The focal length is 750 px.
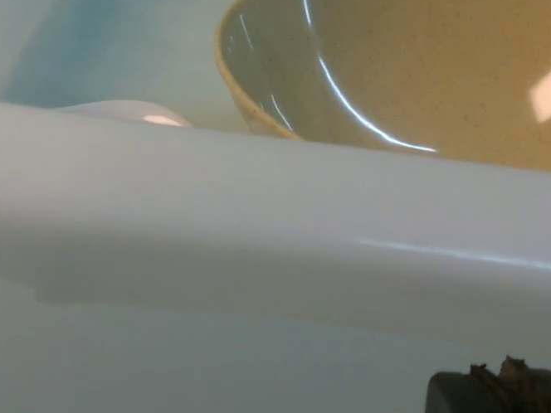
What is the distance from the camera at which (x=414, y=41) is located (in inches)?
16.09

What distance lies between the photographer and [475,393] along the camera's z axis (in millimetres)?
107

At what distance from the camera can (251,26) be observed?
0.361m

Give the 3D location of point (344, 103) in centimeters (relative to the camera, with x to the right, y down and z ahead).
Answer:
(3.5, -5.3, 39.3)

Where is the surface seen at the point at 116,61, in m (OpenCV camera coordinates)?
(-0.101, -0.092, 0.474)

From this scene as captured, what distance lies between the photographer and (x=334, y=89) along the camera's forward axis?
0.392 metres

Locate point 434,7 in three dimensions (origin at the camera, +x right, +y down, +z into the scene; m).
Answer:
(0.083, -0.105, 0.411)

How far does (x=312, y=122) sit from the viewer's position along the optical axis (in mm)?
377

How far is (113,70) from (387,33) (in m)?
0.169

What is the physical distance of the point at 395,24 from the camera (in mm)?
408

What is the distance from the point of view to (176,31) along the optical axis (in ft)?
1.719

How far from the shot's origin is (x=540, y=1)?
40.6cm

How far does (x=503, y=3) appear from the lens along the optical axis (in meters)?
0.410
